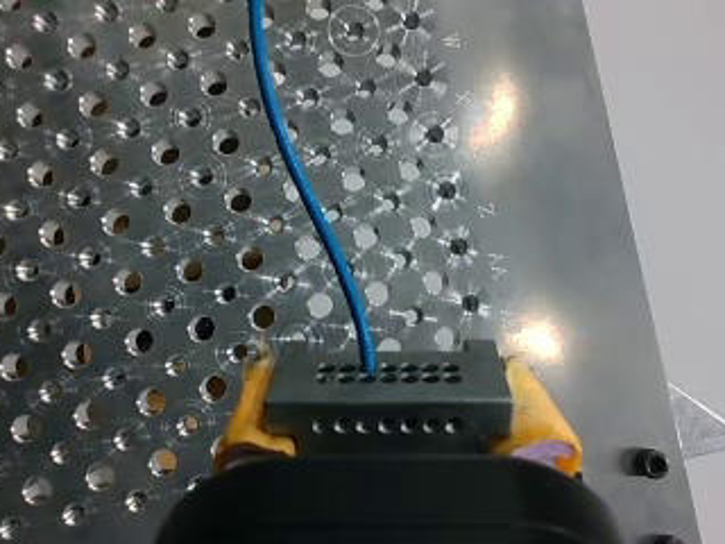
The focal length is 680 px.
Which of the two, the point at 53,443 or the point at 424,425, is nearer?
the point at 424,425

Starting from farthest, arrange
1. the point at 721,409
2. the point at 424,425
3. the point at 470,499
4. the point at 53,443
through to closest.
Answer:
the point at 721,409
the point at 53,443
the point at 424,425
the point at 470,499

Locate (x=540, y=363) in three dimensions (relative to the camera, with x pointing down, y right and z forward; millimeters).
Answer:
(32, 61, 232)

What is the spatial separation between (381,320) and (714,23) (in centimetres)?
16.7

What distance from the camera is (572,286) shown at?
0.235 meters

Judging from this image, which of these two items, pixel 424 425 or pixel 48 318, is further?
pixel 48 318

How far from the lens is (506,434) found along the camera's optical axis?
4.11 inches

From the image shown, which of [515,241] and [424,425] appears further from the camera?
[515,241]

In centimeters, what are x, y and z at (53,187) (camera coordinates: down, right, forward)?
(-2.8, -10.1, 22.7)

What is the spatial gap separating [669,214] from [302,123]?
138 millimetres

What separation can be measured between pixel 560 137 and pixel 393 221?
0.218 feet

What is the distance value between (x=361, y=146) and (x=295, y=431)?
0.146 metres

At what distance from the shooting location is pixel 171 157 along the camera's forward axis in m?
0.237

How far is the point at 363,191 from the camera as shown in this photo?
23.3 cm

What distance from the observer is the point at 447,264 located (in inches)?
9.18

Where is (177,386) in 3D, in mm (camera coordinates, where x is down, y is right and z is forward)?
(38, -60, 224)

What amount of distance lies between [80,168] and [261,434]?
0.514ft

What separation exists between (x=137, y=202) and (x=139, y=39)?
0.055m

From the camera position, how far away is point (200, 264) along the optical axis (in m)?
0.231

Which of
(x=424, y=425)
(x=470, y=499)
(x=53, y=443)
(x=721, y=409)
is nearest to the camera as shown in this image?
(x=470, y=499)

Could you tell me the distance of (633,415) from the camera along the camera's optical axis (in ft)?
0.763

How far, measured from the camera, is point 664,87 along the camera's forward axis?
0.827 ft

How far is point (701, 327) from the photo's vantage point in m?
0.252
